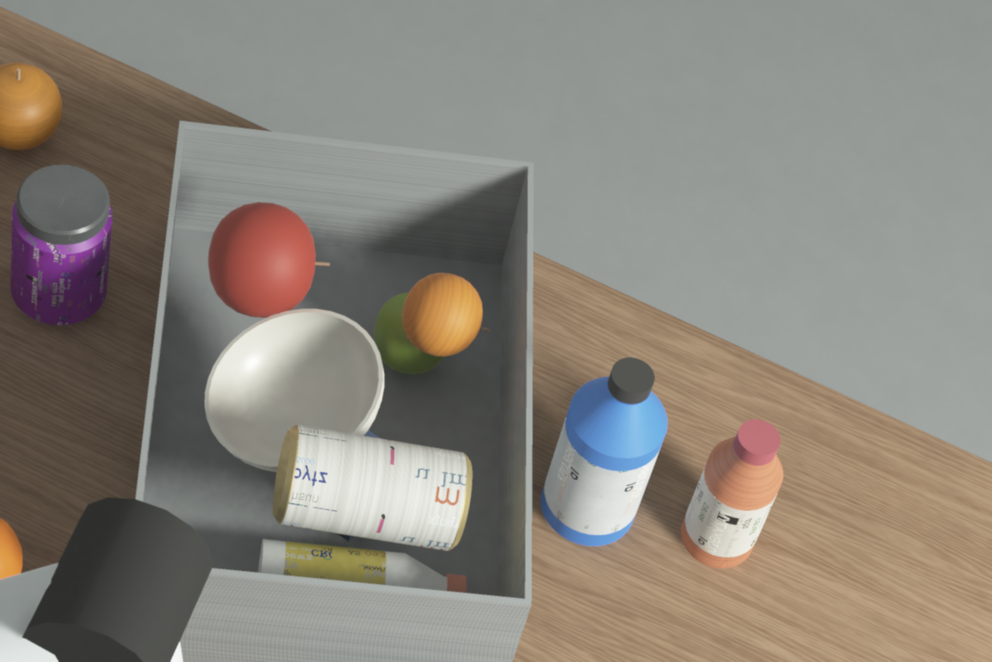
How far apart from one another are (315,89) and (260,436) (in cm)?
149.1

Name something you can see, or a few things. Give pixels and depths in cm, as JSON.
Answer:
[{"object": "bottle", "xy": [604, 456], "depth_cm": 178.0}, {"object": "jar", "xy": [60, 245], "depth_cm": 183.4}]

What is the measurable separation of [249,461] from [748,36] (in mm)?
1811

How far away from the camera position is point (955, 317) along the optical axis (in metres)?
3.198

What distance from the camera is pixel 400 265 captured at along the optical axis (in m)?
1.990

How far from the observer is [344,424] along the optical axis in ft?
5.918

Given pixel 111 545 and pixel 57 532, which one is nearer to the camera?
pixel 111 545

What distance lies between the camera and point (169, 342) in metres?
1.911

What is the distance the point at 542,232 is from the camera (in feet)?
10.407

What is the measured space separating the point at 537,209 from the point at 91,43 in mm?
593

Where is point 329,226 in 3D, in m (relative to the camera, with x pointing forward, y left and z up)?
(1.973, 0.126, 0.079)

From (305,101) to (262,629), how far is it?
1599 mm

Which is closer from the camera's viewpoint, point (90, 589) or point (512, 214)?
point (90, 589)

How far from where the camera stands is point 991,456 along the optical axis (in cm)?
307.6

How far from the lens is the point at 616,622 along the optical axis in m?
1.831

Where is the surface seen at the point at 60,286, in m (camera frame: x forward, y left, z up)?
(1.864, 0.312, 0.032)

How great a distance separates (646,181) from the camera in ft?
10.664

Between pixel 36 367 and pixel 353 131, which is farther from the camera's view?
pixel 353 131
